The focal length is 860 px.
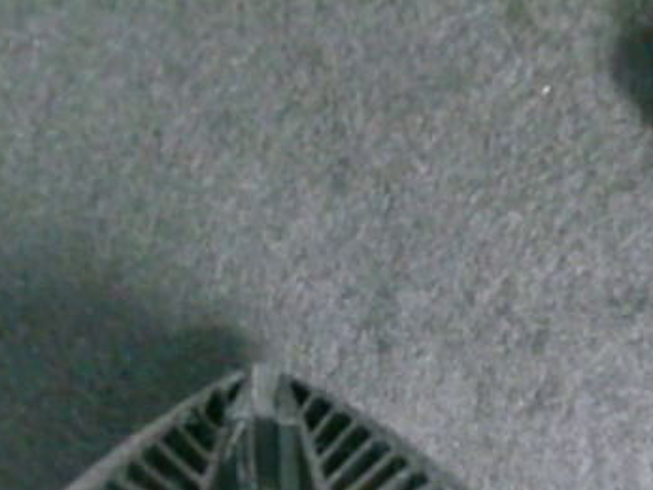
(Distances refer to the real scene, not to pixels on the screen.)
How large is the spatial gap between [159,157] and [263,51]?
26 mm

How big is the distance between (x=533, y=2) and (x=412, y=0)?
0.83 inches

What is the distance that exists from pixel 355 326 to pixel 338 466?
4.1 centimetres

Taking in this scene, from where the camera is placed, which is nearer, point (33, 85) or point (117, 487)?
point (117, 487)

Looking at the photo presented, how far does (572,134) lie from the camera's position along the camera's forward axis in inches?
5.91

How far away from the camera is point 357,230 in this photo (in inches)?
5.92

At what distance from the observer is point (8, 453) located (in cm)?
15.1

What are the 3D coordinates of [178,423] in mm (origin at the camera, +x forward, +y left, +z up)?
(116, 20, -24)

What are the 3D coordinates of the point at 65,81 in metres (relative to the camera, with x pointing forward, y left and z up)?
(0.152, 0.045, 0.028)

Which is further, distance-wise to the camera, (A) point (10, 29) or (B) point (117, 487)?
(A) point (10, 29)

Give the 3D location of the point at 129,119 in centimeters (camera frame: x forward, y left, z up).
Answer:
(15.2, 3.4, 2.2)

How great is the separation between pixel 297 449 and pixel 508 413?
0.156 feet

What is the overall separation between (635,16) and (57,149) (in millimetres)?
104

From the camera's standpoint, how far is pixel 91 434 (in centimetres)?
15.1

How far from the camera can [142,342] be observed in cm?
15.1

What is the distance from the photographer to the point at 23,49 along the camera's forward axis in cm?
15.2

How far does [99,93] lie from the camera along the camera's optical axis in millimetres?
152

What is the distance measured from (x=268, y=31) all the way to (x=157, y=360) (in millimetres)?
61

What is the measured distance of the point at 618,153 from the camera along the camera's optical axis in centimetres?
15.0

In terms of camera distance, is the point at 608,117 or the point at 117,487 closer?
the point at 117,487

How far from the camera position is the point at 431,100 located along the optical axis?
0.151m
